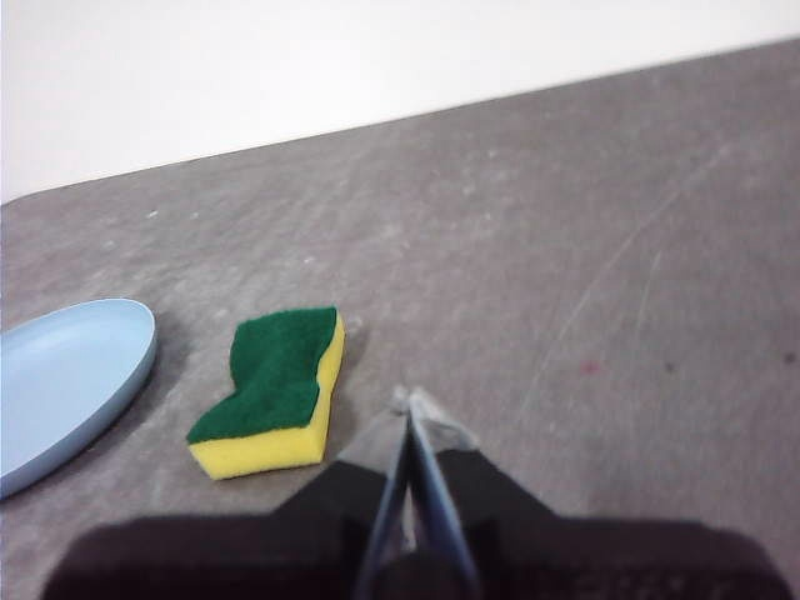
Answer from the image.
The left/right gap between the gripper fingers and the plate at (76, 363) measures 25.1 centimetres to the left.
The left/right gap between the gripper fingers and the sponge at (268, 425) measures 6.9 centimetres to the left.
In the tool frame, the up-or-down offset from the tool line to the sponge at (268, 425) is 8.5 centimetres down.
The fingertips would come level with the plate at (76, 363) after a forward move of 26.7 centimetres.
